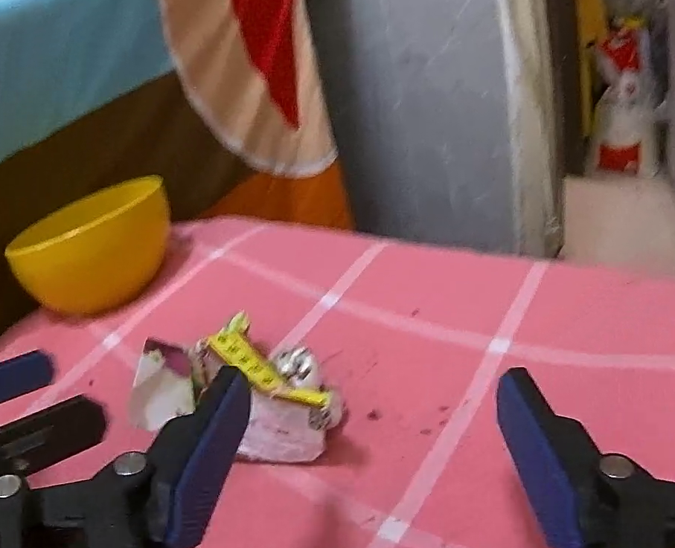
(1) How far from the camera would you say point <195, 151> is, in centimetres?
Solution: Point <195, 151> sits about 43.9 centimetres away.
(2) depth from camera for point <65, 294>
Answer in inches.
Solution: Its depth is about 11.0 inches.
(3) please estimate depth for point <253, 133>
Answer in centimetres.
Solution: That's 48.1 centimetres.
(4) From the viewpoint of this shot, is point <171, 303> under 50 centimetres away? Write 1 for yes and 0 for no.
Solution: 1
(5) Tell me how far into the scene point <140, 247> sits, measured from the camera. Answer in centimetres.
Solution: Estimated at 29.9 centimetres.
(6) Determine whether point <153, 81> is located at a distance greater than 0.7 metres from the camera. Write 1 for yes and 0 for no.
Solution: 0
